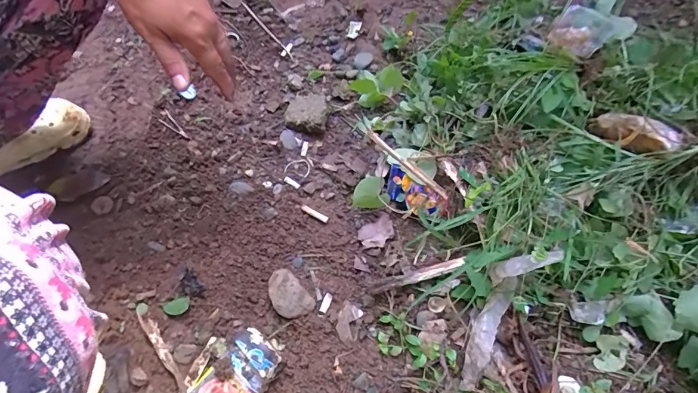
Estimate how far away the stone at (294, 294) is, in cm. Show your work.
Opposite edges: (273, 272), (307, 314)
True size ~ 6.5 cm
Size in the image = sqrt((307 - 273)**2 + (314 - 272)**2) = 54 px
Focal length ~ 390 px
Depth = focal length * true size / size in the image = 390 * 6.5 / 54 = 46.9 cm
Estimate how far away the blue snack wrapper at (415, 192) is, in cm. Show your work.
Opposite edges: (387, 175), (435, 212)
True size ~ 8.0 cm
Size in the image = sqrt((435 - 387)**2 + (212 - 175)**2) = 61 px
Depth = focal length * true size / size in the image = 390 * 8.0 / 61 = 51.1 cm
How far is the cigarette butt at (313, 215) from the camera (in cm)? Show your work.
Opposite edges: (300, 206), (328, 221)
True size ~ 4.3 cm
Size in the image = sqrt((328 - 300)**2 + (221 - 206)**2) = 32 px
Depth = focal length * true size / size in the image = 390 * 4.3 / 32 = 52.4 cm
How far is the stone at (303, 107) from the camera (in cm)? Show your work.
Opposite edges: (285, 111), (328, 111)
True size ~ 6.8 cm
Size in the image = 328 - 285 = 43 px
Depth = focal length * true size / size in the image = 390 * 6.8 / 43 = 61.7 cm
